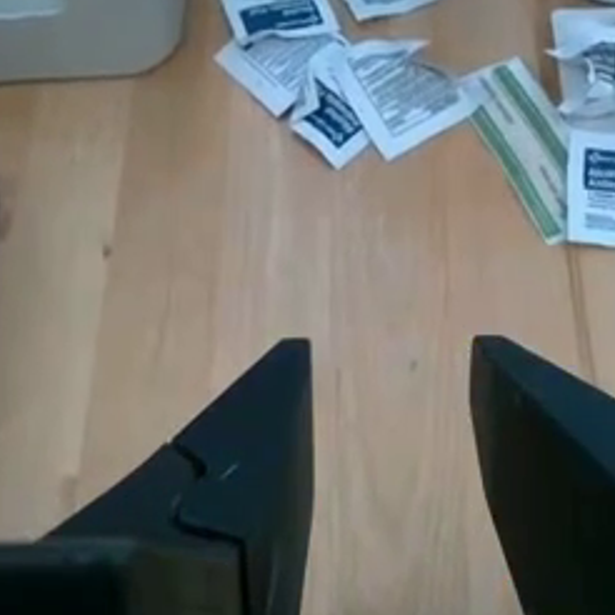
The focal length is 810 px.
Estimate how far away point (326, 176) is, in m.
0.347
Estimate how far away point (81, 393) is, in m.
0.313
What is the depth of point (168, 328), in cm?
32.2
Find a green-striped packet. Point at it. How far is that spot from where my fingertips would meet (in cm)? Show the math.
Where the fingertips would meet: pixel (384, 363), depth ≈ 11.0 cm
Green-striped packet: pixel (516, 118), depth ≈ 34.9 cm
Forward = object depth − fingertip depth = 34.9 − 11.0 = 23.9 cm
Right of the fingertips ≈ 7.9 cm
Down from the fingertips ≈ -6.4 cm
Distance = √(forward² + right² + down²) = √(23.9² + 7.9² + (-6.4)²) = 26.0 cm
